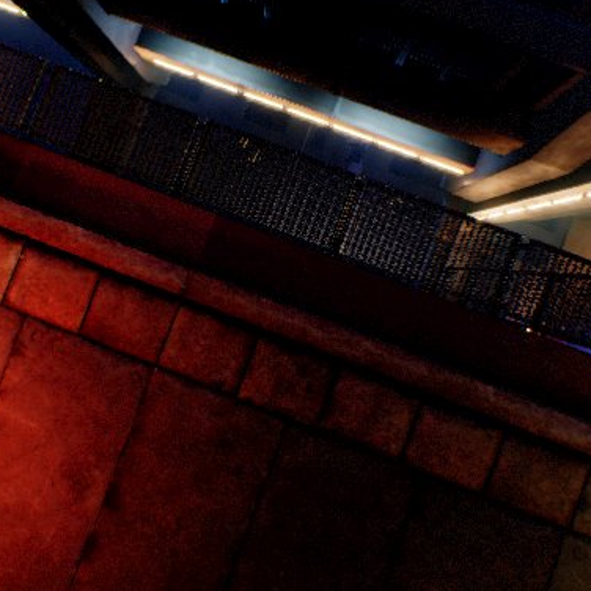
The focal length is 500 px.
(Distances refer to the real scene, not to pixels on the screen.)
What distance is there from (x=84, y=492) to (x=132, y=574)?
130 cm

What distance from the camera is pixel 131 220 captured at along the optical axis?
728cm

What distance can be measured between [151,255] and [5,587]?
5.08 m

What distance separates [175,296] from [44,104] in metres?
3.57

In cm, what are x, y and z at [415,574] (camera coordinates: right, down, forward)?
(162, 371, 749)

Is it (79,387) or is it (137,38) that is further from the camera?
(137,38)

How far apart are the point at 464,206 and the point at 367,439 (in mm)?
23891

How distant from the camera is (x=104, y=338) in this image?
722cm

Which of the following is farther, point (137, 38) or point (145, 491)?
point (137, 38)

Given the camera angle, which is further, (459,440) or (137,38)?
(137,38)

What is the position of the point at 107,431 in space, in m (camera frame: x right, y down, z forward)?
(-2.67, 1.86, 7.36)

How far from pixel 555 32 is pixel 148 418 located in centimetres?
1587

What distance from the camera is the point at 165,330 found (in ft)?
23.6

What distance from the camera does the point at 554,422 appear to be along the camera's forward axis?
7098mm

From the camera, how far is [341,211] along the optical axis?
7.33 m

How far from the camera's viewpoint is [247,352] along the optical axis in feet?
23.7

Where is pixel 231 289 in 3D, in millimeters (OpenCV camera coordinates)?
(-894, -125, 6982)

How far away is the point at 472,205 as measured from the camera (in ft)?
88.8

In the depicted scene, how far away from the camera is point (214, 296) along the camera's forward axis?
6.99m

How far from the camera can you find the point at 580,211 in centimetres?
2141

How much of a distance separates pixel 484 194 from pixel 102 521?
72.5 feet
